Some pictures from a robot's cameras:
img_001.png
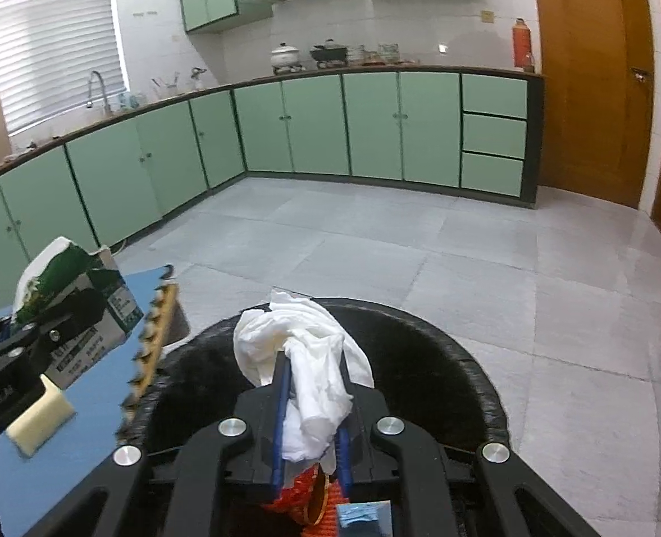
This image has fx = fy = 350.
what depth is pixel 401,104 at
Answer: 1.82 m
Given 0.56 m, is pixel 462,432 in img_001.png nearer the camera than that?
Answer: yes
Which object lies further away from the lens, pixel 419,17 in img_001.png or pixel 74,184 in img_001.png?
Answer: pixel 419,17 in img_001.png
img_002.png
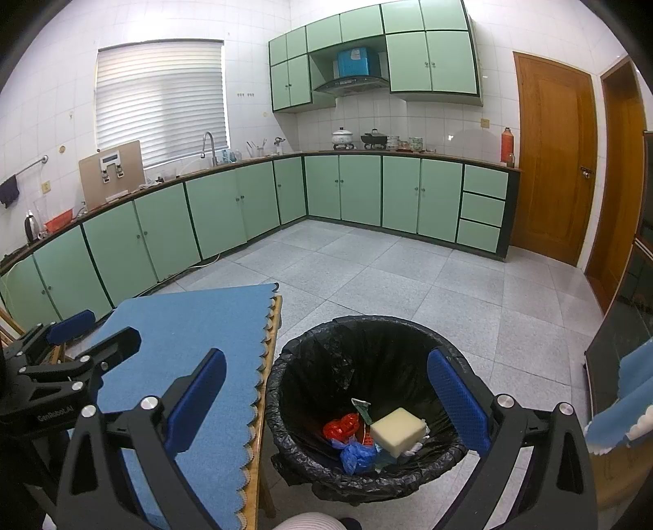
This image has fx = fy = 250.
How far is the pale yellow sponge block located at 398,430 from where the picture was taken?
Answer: 0.40 m
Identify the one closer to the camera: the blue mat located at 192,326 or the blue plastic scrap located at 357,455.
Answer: the blue plastic scrap
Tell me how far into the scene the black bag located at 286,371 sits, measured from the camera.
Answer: 0.39 m
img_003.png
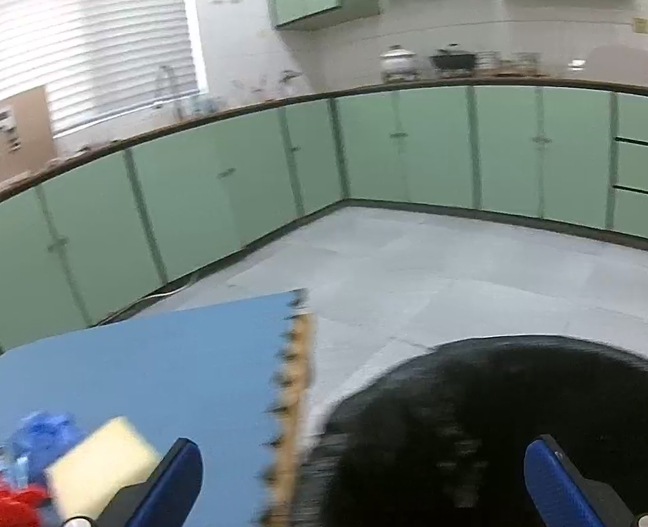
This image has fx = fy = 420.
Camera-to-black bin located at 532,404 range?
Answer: 0.31 m
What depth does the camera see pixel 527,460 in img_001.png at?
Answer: 0.64 m
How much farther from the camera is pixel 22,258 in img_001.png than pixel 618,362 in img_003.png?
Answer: 0.97 m
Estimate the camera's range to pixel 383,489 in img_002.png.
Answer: 0.21 m
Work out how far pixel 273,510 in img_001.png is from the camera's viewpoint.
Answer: 0.37 m
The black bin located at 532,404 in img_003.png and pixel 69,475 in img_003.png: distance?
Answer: 0.39 m
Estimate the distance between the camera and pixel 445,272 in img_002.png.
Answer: 1.64 m
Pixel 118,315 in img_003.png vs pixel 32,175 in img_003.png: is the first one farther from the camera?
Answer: yes
